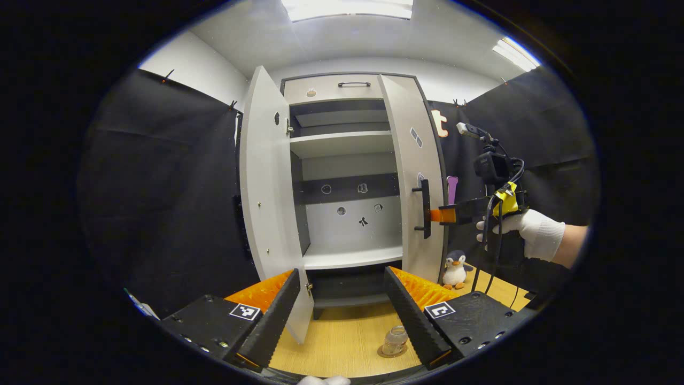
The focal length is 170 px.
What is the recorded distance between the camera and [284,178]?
43.4 cm

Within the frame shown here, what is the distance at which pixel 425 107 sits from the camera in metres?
0.46

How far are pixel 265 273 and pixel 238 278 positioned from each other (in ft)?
3.00

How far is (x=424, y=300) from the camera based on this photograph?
0.272ft

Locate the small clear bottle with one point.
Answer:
[395,339]

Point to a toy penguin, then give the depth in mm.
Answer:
(456,270), 551 mm

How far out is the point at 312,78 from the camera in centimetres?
49.1

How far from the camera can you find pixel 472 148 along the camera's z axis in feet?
3.10

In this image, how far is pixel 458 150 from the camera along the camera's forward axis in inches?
38.09

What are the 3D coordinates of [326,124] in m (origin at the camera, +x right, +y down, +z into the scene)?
(-0.065, -0.358, 0.711)

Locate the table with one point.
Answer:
[337, 341]

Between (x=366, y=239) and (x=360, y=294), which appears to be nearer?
(x=360, y=294)

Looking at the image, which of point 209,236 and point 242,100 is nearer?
point 209,236

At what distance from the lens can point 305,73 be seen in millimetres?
1405

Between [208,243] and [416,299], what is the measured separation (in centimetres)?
101.4

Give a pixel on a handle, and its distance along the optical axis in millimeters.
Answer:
[354, 84], 494 millimeters

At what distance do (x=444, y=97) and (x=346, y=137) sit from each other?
162.6 cm

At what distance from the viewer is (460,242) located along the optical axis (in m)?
0.98

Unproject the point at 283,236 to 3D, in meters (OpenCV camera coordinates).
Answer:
(-0.134, 0.110, 0.370)

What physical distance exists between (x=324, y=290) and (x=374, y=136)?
683 millimetres

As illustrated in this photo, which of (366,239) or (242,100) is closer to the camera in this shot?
(366,239)
